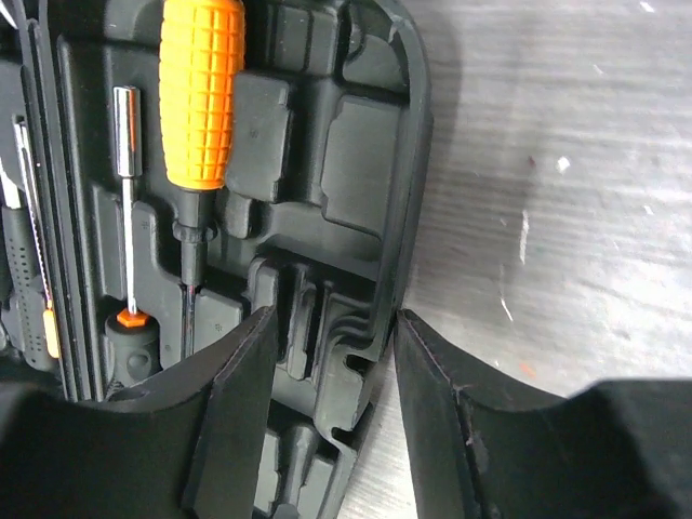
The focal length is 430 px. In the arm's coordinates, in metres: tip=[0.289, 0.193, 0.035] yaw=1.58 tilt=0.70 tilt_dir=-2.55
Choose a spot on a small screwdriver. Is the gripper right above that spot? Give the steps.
Small screwdriver: at (202, 31)
Spot straight below the gripper: (334, 315)
Error right in the picture ≈ -0.036 m
Error up in the picture ≈ 0.090 m
Picture right, in the arm's axes = (cos(yaw), sin(yaw)) = (cos(1.58), sin(1.58)) = (-0.009, 1.000)
Picture up, in the arm's axes = (-sin(yaw), cos(yaw)) = (-1.000, -0.009)
Move = error right × picture right + error up × picture up = -0.036 × (-0.009, 1.000) + 0.090 × (-1.000, -0.009) = (-0.090, -0.037) m
Target = tip + move = (0.289, 0.193) + (-0.090, -0.037) = (0.199, 0.156) m
Length of the move = √((-0.090)² + (-0.037)²) = 0.097 m
Lined up (within 0.02 m)? 0.097 ≥ 0.02, so no
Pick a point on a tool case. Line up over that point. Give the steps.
Tool case: at (318, 204)
Spot straight below the gripper: (334, 315)
Error right in the picture ≈ -0.010 m
Error up in the picture ≈ 0.037 m
Picture right, in the arm's axes = (cos(yaw), sin(yaw)) = (cos(1.58), sin(1.58)) = (-0.009, 1.000)
Picture up, in the arm's axes = (-sin(yaw), cos(yaw)) = (-1.000, -0.009)
Move = error right × picture right + error up × picture up = -0.010 × (-0.009, 1.000) + 0.037 × (-1.000, -0.009) = (-0.037, -0.010) m
Target = tip + move = (0.289, 0.193) + (-0.037, -0.010) = (0.252, 0.183) m
Length of the move = √((-0.037)² + (-0.010)²) = 0.038 m
Lined up to begin with (within 0.02 m)? 0.038 ≥ 0.02, so no
